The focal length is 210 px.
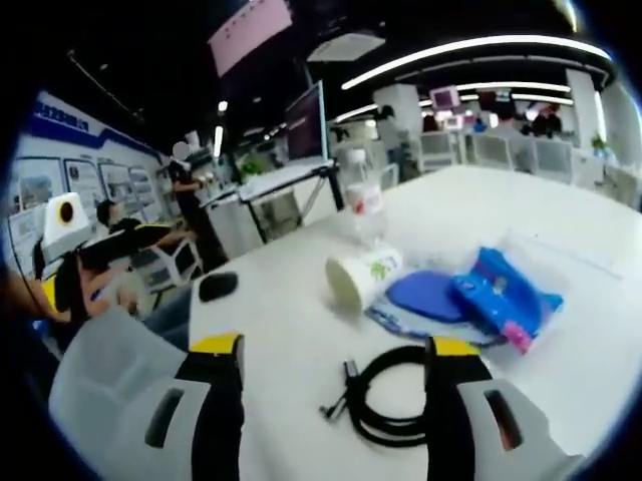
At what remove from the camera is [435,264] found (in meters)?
0.29

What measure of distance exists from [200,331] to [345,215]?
0.46m

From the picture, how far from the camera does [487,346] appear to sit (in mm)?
158

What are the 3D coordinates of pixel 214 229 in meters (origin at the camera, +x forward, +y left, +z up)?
(1.670, 1.033, 0.127)

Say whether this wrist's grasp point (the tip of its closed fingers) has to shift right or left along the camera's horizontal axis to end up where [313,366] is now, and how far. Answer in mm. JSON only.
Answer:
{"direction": "left", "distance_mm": 31}

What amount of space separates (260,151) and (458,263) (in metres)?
5.23

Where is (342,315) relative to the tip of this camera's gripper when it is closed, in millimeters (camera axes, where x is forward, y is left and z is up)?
(139, -3, -37)

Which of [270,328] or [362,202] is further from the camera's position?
[362,202]

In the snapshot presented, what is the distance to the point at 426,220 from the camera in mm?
439

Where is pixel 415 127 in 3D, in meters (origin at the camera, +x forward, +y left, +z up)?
(4.676, -2.218, 3.074)

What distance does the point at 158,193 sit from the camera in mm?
3226

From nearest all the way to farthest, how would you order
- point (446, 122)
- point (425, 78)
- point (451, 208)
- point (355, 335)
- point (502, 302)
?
point (502, 302), point (355, 335), point (451, 208), point (446, 122), point (425, 78)

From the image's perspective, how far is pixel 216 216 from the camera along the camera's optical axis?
1.61 m

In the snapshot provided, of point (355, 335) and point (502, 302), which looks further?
point (355, 335)

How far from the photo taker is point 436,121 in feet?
6.88

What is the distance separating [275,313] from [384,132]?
3584 millimetres

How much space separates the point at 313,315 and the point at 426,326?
5.87 inches

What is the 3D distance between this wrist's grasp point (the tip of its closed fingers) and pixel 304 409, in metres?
0.11

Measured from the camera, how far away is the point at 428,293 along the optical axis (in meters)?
0.24

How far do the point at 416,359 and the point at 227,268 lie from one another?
465 millimetres

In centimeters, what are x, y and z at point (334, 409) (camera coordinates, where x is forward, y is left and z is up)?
(14.4, -0.3, -14.4)

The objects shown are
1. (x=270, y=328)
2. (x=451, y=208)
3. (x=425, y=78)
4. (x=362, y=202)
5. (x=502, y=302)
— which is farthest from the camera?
(x=425, y=78)

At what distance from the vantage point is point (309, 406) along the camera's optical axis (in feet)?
0.53

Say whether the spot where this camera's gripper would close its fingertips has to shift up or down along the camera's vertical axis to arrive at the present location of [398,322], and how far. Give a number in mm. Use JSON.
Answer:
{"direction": "down", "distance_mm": 34}

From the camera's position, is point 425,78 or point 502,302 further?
point 425,78

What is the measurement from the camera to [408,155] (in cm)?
318.7

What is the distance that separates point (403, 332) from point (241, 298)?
28.3cm
